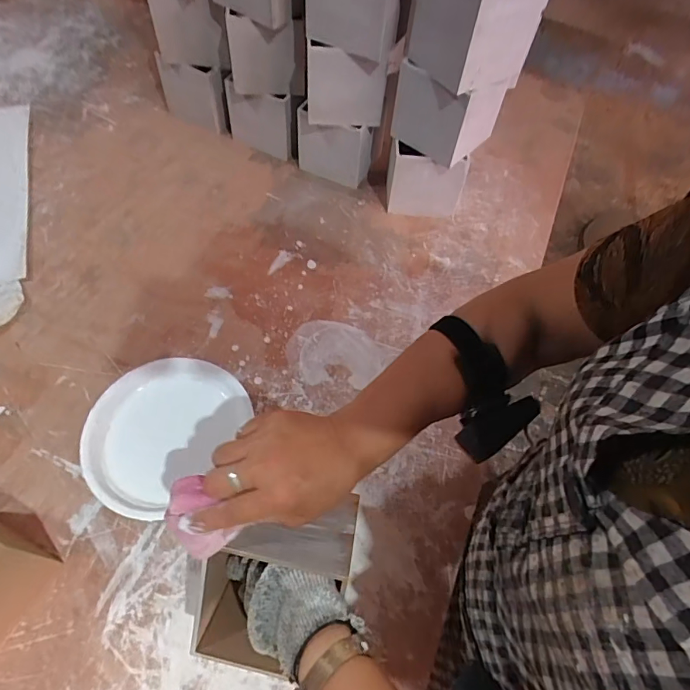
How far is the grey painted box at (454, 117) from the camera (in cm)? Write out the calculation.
Opposite edges: (394, 101), (494, 126)
Real size ≈ 14.6 cm
Size in pixels = √((494 − 394)² + (126 − 101)²) = 103 px
Focal length ≈ 450 px
Distance from the camera = focal length × real size ÷ size in pixels = 450 × 14.6 ÷ 103 = 63.8 cm
